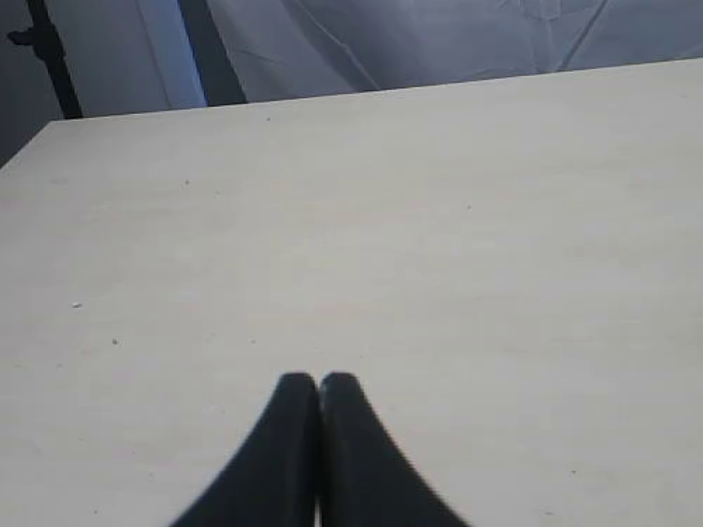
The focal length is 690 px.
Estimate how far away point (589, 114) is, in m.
0.563
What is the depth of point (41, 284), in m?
0.488
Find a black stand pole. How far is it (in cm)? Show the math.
Position in the image: (41, 35)
Opposite edges: (9, 36), (51, 21)
Size in the image = sqrt((51 - 9)^2 + (36 - 21)^2) = 45 px
Actual size ≈ 5.0 cm
Depth = focal length * actual size / size in the image = 690 * 5.0 / 45 = 76.7 cm
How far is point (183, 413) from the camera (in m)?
0.363
